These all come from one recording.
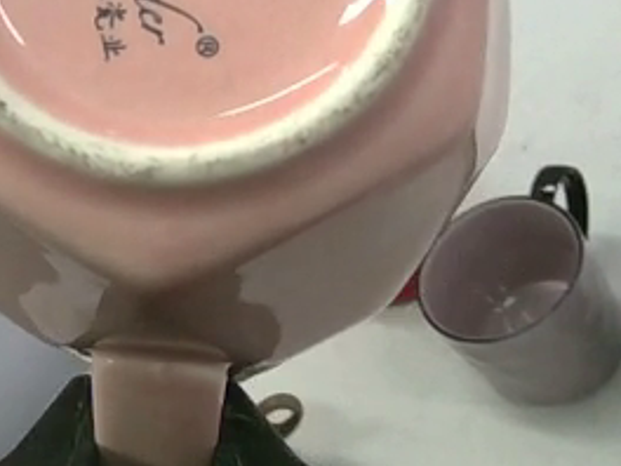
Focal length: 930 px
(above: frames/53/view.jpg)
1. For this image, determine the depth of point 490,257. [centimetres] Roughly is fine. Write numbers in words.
Fifty-five centimetres.
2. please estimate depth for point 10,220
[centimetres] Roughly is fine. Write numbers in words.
Nine centimetres.
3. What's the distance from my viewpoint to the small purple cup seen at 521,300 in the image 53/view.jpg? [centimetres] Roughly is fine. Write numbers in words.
Fifty-seven centimetres.
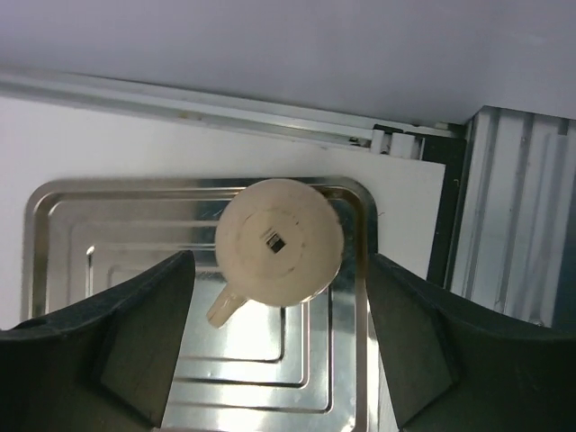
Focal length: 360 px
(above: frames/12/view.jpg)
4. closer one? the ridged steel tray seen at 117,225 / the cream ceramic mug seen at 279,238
The cream ceramic mug.
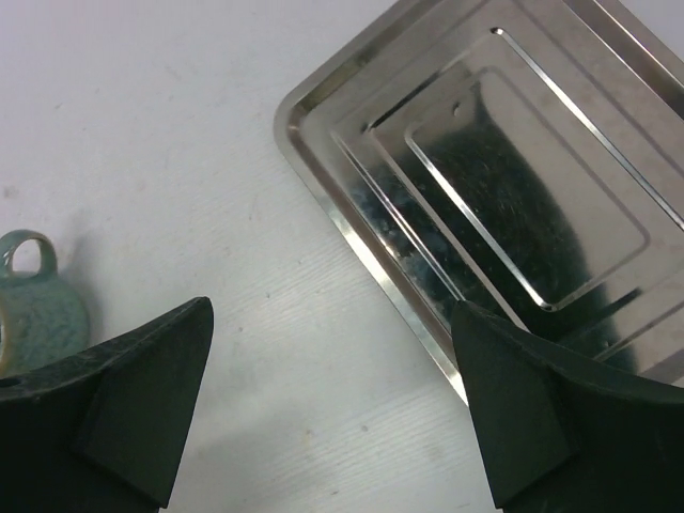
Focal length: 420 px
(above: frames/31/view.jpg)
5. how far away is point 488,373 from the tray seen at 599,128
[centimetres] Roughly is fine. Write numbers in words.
Twenty-seven centimetres.
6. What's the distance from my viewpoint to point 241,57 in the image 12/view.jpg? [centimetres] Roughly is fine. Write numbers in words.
Thirty-one centimetres.
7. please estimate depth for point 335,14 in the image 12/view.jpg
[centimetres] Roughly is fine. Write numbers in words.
Twenty-three centimetres.
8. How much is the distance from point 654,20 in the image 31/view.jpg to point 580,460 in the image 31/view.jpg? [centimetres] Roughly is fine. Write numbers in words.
Thirty-six centimetres.
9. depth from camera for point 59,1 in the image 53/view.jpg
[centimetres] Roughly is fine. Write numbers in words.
Eight centimetres.
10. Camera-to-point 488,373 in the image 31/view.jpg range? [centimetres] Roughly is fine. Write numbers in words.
Eleven centimetres.
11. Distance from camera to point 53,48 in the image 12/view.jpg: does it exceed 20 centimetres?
Yes.
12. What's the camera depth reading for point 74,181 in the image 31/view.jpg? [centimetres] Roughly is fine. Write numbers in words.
Forty-one centimetres.
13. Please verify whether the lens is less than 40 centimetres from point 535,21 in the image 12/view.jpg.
Yes.
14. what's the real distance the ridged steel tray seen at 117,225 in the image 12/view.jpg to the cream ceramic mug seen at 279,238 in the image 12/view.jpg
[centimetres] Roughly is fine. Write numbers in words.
Nineteen centimetres.
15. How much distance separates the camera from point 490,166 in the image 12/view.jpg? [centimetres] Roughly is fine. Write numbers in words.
Thirty-two centimetres.
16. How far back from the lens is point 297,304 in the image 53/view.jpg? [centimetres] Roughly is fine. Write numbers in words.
Ten centimetres.
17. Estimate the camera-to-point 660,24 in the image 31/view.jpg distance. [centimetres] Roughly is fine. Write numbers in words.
Thirty centimetres.
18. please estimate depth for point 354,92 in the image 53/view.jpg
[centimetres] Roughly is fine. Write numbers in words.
Nine centimetres.
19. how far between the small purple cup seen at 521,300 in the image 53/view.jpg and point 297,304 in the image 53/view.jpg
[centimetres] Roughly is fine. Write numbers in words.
Forty-nine centimetres.
